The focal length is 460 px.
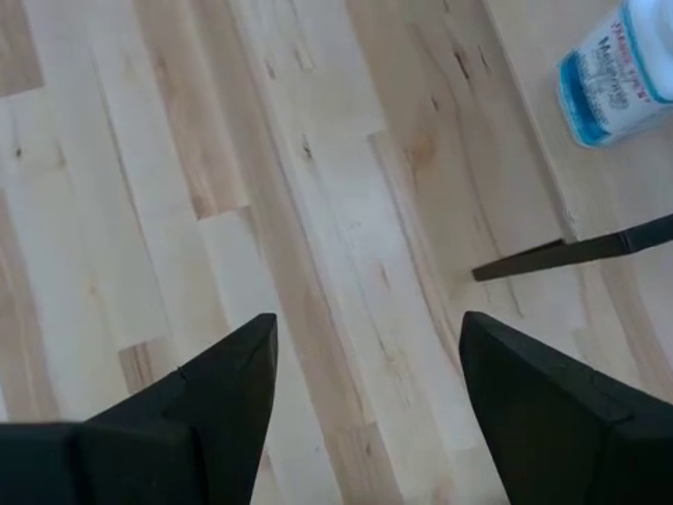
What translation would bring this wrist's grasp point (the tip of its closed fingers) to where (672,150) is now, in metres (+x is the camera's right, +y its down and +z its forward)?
(0.168, -0.073, 0.132)

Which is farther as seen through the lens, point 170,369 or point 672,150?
point 170,369

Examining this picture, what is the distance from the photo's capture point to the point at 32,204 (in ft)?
1.158

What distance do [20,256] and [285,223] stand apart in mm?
209

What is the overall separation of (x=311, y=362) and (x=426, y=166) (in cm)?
18.7

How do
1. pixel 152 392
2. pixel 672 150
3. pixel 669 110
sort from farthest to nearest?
pixel 672 150 > pixel 669 110 > pixel 152 392

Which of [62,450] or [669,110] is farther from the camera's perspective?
[669,110]

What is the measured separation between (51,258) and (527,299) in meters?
0.383

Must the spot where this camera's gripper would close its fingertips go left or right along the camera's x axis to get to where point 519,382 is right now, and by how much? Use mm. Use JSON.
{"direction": "right", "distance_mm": 24}

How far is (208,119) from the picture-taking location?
0.374 metres

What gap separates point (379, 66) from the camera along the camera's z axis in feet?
1.288

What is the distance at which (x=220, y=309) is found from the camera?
35.5cm

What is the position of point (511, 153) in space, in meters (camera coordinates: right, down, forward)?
(0.149, -0.085, 0.392)

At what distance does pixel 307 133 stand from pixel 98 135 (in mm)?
171

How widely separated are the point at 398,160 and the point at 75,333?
0.292 m

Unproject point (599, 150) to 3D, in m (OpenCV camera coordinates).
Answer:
(0.136, -0.053, 0.238)

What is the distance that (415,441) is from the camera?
1.159 feet

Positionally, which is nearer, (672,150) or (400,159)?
(672,150)

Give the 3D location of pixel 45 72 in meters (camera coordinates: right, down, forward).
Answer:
(-0.241, -0.149, 0.368)

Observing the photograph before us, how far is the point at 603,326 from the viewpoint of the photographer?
37.8 cm

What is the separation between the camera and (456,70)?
0.398 m

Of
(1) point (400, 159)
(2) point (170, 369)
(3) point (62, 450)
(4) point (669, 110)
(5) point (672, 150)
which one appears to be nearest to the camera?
(3) point (62, 450)

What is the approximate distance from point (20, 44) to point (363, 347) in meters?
0.378

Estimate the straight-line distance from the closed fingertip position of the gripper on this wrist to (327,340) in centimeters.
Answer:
25.4

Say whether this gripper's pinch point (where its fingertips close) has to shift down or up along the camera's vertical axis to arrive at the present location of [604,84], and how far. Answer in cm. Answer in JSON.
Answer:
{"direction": "up", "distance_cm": 9.4}

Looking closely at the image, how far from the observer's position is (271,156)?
1.229ft

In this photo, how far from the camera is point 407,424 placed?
35.5 centimetres
